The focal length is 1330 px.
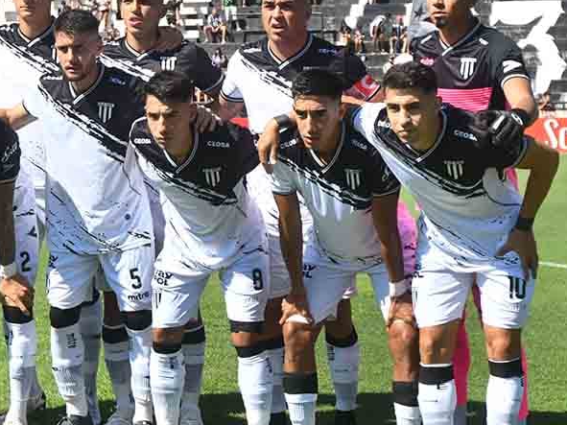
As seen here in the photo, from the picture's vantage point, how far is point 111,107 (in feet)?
26.3

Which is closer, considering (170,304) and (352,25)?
(170,304)

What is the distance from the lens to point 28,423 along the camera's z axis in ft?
28.6

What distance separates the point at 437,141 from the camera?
682 centimetres

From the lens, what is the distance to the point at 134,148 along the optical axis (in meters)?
7.76

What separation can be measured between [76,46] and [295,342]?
7.12ft

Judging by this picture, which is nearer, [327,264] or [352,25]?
[327,264]

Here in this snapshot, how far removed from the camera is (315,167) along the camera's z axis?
7.36 m

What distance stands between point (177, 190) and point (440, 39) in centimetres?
172

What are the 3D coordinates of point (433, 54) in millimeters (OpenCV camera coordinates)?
(842, -895, 7600)

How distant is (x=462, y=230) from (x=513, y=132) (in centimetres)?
67

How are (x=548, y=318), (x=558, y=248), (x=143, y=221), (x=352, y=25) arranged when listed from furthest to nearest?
1. (x=352, y=25)
2. (x=558, y=248)
3. (x=548, y=318)
4. (x=143, y=221)

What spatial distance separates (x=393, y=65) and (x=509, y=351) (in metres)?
1.59

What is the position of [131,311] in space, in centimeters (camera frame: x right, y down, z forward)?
(-92, 60, 807)

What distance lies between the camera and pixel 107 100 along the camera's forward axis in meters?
8.02

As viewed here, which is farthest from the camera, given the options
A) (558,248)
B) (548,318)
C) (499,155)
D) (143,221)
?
(558,248)

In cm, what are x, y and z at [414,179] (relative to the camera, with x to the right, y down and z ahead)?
(68, -17, 699)

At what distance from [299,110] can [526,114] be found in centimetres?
117

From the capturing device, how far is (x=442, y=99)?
758cm

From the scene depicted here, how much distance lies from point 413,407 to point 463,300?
653mm

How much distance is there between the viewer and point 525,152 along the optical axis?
678cm

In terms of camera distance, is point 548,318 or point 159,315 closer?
point 159,315

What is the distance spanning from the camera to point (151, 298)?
8.15 meters
